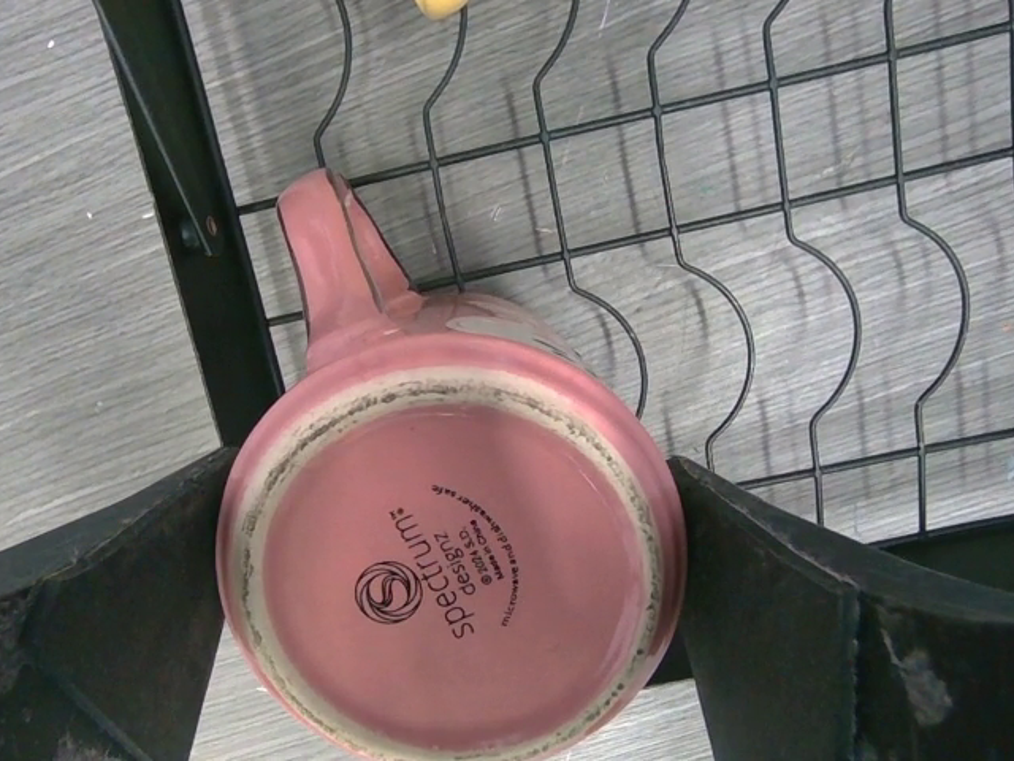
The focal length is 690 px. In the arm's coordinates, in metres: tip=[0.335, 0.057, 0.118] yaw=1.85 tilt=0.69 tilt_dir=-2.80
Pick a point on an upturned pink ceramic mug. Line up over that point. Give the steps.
Upturned pink ceramic mug: at (450, 588)
Going straight down, the gripper lands at: (449, 471)
Gap right in the image ≈ 0.001 m
Gap up in the image ≈ -0.013 m
Image right, in the arm's axes = (cos(yaw), sin(yaw)) = (cos(1.85), sin(1.85)) = (-0.276, 0.961)
Image up, in the arm's axes = (-sin(yaw), cos(yaw)) = (-0.961, -0.276)
Move = gap right · image right + gap up · image up = 0.001 · (-0.276, 0.961) + (-0.013) · (-0.961, -0.276) = (0.012, 0.005) m
Goal = tip + move = (0.335, 0.057) + (0.012, 0.005) = (0.347, 0.062) m
Distance to move = √(0.012² + 0.005²) = 0.013 m
Lined up before moving (within 0.02 m)? 0.013 < 0.02, so yes
